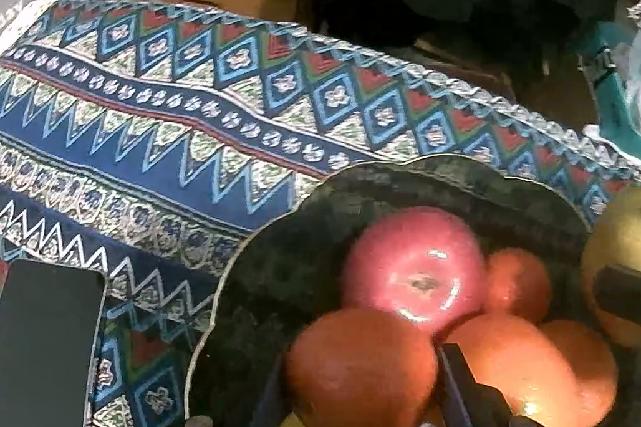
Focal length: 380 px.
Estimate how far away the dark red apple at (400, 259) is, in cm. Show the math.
Physical span ≈ 6.2 cm
Edges: (354, 244), (485, 288)
Span in the image = √((485 − 354)² + (288 − 244)²) = 138 px
Depth = focal length × physical span / span in the image = 380 × 6.2 / 138 = 17.1 cm
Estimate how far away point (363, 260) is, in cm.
16.1
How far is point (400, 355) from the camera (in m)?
0.100
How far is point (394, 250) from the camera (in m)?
0.157
